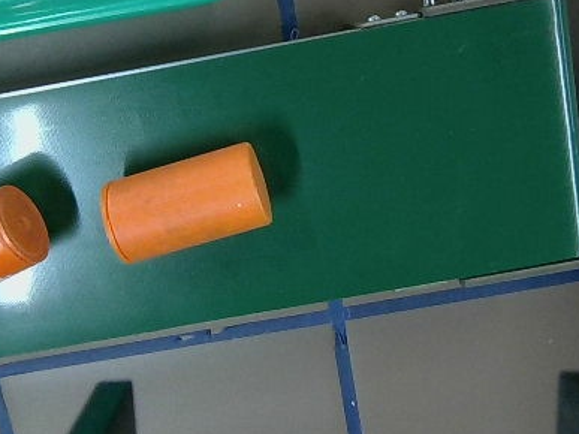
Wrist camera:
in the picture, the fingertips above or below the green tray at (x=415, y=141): below
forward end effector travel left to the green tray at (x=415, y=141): 227 millimetres
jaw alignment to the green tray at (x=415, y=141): right 56 millimetres, up 33 millimetres
